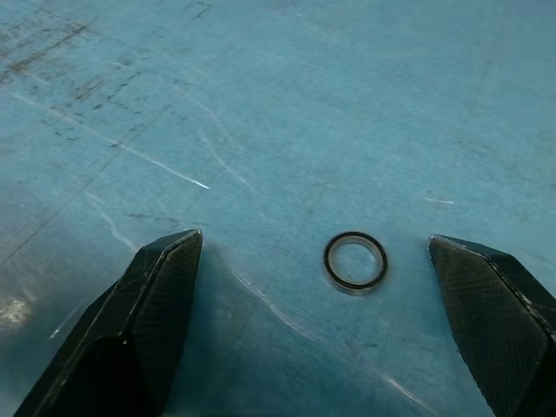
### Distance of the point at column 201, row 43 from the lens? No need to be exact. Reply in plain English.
The estimated depth of the point at column 201, row 43 from the camera is 175 mm.

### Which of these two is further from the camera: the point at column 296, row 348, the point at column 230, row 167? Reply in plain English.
Measured from the camera, the farther of the point at column 296, row 348 and the point at column 230, row 167 is the point at column 230, row 167.

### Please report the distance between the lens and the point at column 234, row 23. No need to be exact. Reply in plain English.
As far as I can tell, the point at column 234, row 23 is 187 mm from the camera.

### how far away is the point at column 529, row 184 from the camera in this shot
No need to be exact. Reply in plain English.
The range from the camera to the point at column 529, row 184 is 128 mm.

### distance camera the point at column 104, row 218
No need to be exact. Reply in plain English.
Measured from the camera, the point at column 104, row 218 is 115 mm away.

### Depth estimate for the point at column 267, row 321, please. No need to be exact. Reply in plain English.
The camera is separated from the point at column 267, row 321 by 97 mm.

